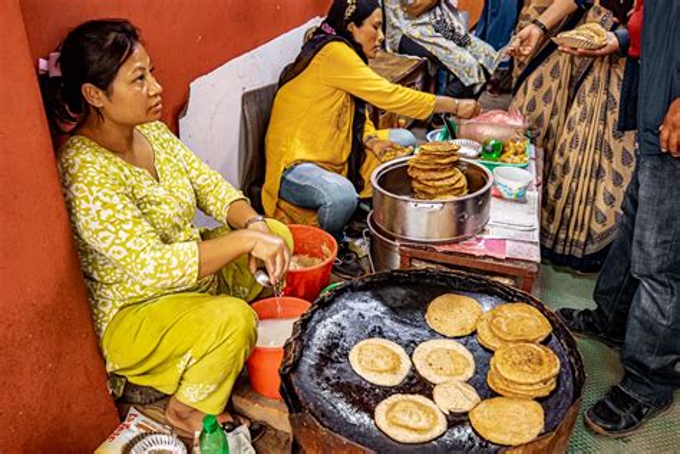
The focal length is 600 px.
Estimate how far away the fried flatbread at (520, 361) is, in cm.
192.4
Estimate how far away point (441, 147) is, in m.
2.848
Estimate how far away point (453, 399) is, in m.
1.917
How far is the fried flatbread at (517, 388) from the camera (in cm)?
187.2
